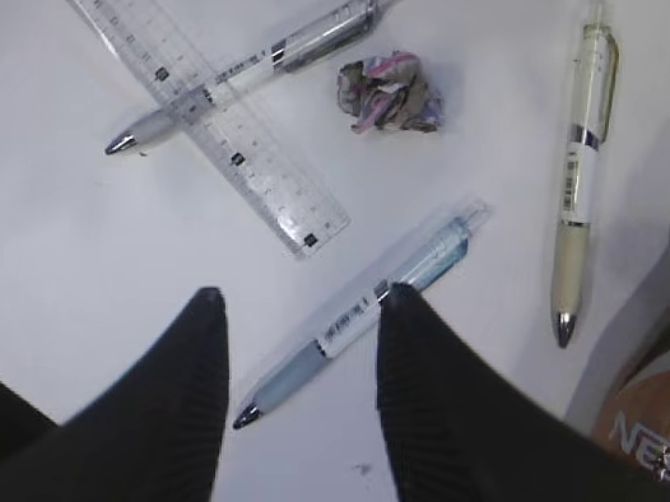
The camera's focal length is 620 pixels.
Query: Move the jaws to point at the silver pen at column 252, row 69: how far each way?
Result: 1.7 centimeters to the left, 0.0 centimeters up
Query: If we only count the gripper's forward direction, how far is the ruler from the fingertips?
Result: about 17.0 centimeters
Query: Project the fingertip-to-cream pen at column 581, row 172 vector onto the approach axis: how long is it?
Result: about 13.8 centimeters
Query: how much do we shift the wrist sideways to center the fingers on the coffee bottle
Result: 13.5 centimeters to the right
Query: is it lined up with the light-blue pen at column 366, row 312 within 4.3 centimeters or not
Result: no
Query: Give me the depth of the silver pen at column 252, row 69.
Result: about 27.8 centimeters
Query: How far forward is the coffee bottle, measured from the fingertips along where the gripper points?
Result: about 7.4 centimeters
